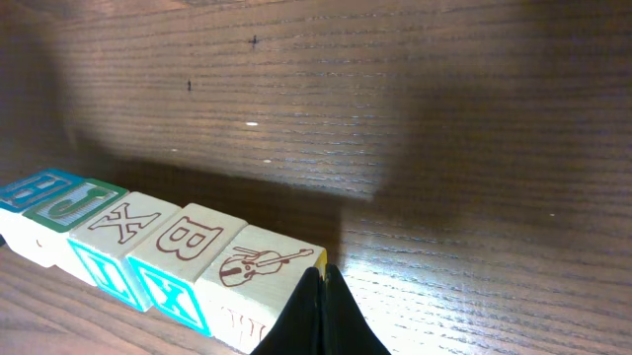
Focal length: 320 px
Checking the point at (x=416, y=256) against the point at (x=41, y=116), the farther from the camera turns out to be the point at (x=41, y=116).
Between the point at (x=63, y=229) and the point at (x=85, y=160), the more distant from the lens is the point at (x=85, y=160).
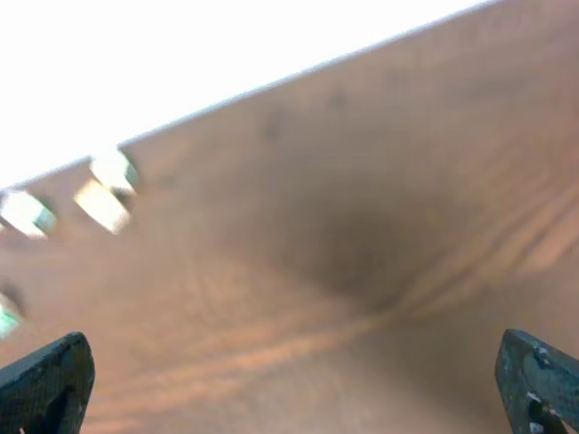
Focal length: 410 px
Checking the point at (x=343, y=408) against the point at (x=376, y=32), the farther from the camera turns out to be the point at (x=376, y=32).
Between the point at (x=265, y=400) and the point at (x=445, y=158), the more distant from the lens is the point at (x=445, y=158).
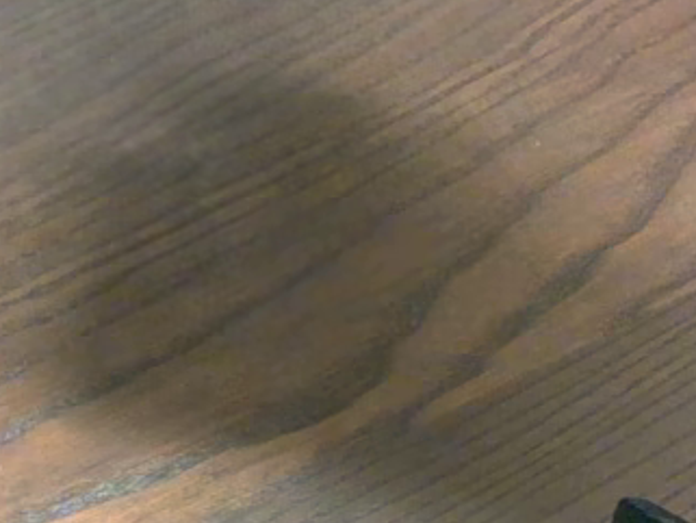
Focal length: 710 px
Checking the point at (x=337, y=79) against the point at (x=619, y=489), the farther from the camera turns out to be the point at (x=337, y=79).
